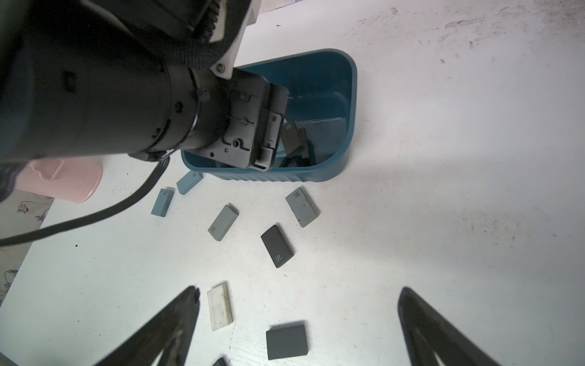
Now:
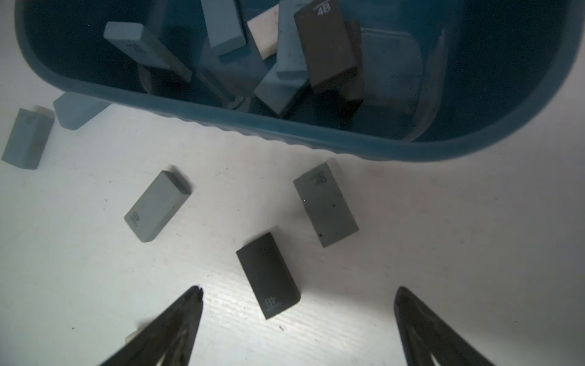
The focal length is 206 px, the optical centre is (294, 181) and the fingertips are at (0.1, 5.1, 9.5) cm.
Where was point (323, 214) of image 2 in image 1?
[299, 210]
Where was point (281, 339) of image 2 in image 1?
[285, 282]
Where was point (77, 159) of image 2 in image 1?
[184, 208]
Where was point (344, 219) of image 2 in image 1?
[310, 211]
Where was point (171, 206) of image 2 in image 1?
[230, 220]
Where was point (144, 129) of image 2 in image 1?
[216, 188]
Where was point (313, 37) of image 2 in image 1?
[285, 137]
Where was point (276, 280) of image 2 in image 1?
[280, 244]
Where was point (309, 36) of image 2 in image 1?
[284, 138]
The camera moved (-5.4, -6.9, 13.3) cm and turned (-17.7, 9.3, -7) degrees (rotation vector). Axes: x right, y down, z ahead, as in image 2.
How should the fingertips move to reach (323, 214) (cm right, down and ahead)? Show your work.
Same point in image 1: (299, 210)
Lens distortion: small
Corrected for the turn = (299, 210) rotated by (17.7, -9.3, 7) degrees = (265, 144)
Parallax in y = 144 - 214 = -70 px
Pixels from centre = 144 - 181 = -37 px
Depth = (focal length * move down - pixels from centre * move ahead) / parallax = (206 * (-6.9) - (-37) * 13.3) / (-70) = (-1421.4 - (-492.1)) / (-70) = -929.3 / (-70) = 13.3 cm
Right of the camera = (x - centre x) * depth / focal length = (323 - 294) * 13.3 / 206 = 1.9 cm
Down from the camera = (y - centre y) * depth / focal length = (214 - 181) * 13.3 / 206 = 2.1 cm
Offset = (right, down, depth) - fingertips = (1.9, 2.1, 13.3) - (0.1, 5.1, 9.5) = (1.8, -3.0, 3.8) cm
Between the fingers? no
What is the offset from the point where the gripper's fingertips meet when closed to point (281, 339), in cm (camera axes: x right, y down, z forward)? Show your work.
Same point in image 1: (285, 282)
Lens distortion: small
Corrected for the turn = (285, 282) rotated by (17.7, -9.3, 7) degrees = (245, 209)
Parallax in y = 209 - 339 = -130 px
Pixels from centre = 209 - 181 = 28 px
Depth = (focal length * move down - pixels from centre * move ahead) / parallax = (206 * (-6.9) - 28 * 13.3) / (-130) = (-1421.4 - 372.4) / (-130) = -1793.8 / (-130) = 13.8 cm
Right of the camera ~ -0.9 cm
Down from the camera ~ 9.9 cm
Offset = (right, down, depth) - fingertips = (-0.9, 9.9, 13.8) - (0.1, 5.1, 9.5) = (-1.0, 4.8, 4.3) cm
Between the fingers? no
